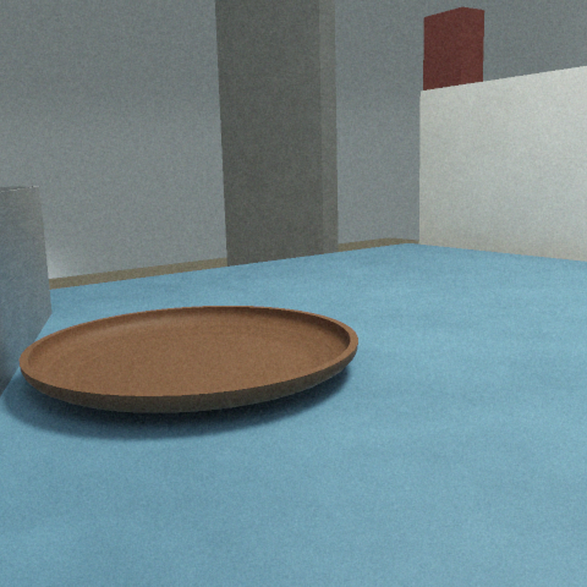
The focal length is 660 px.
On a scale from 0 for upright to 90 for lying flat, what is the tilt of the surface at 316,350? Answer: 74°
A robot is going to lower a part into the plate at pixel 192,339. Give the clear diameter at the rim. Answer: 0.17 meters
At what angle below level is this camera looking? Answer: 11°
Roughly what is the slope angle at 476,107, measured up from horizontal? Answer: 90°
